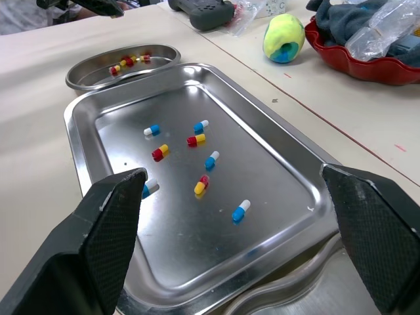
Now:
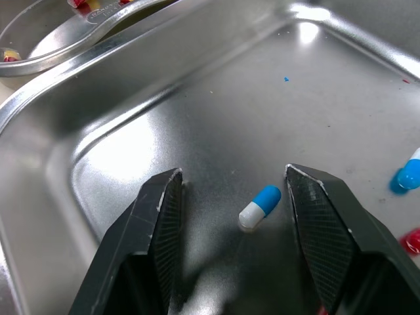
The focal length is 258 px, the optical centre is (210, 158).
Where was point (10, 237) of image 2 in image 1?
[77, 123]
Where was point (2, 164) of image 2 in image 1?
[77, 108]
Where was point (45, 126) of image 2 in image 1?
[92, 102]
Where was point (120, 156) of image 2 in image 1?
[114, 116]
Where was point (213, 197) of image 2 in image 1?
[140, 128]
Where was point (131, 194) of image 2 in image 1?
[114, 125]
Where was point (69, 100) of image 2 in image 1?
[102, 96]
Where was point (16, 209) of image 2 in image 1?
[79, 119]
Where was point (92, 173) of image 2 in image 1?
[103, 119]
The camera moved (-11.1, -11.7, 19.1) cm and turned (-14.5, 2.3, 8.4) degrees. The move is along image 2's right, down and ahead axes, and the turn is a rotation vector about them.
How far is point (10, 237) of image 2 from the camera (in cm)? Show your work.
In image 1: (77, 123)
Lens distortion: small
Without the rotation = (77, 123) rotated by (14.5, -2.3, -8.4) degrees = (46, 74)
Disparity in y = 74 − 237 = -163 px
Pixels from centre = 74 − 158 = -84 px
Depth = (focal length × move down − pixels from centre × move ahead) ÷ disparity = (258 × (-11.7) − (-84) × 19.1) ÷ (-163) = (-3018.6 − (-1604.4)) ÷ (-163) = -1414.2 ÷ (-163) = 8.7 cm
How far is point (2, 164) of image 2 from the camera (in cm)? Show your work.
In image 1: (77, 108)
Lens distortion: too large to triangulate
Depth by eye ≈ 10.1 cm
